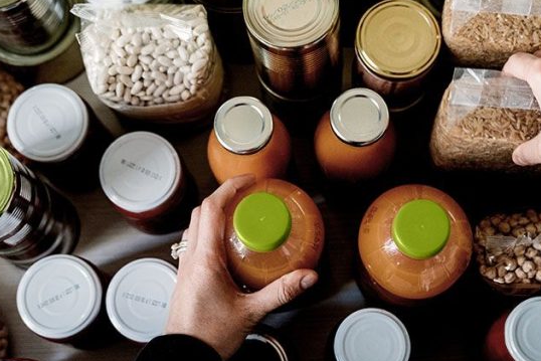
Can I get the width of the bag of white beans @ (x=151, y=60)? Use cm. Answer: 9.8
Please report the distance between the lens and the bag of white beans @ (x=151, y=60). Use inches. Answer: 27.4
